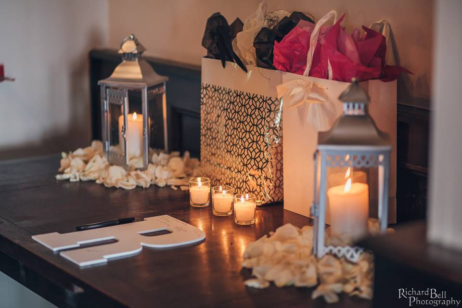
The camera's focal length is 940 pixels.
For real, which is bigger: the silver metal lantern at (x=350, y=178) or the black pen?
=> the silver metal lantern
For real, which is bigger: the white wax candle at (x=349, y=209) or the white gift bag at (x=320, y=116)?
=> the white gift bag
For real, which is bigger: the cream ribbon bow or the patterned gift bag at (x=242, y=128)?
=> the patterned gift bag
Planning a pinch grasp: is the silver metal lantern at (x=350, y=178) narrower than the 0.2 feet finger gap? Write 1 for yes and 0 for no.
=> 0
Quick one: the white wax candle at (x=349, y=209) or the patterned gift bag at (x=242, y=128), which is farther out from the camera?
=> the patterned gift bag
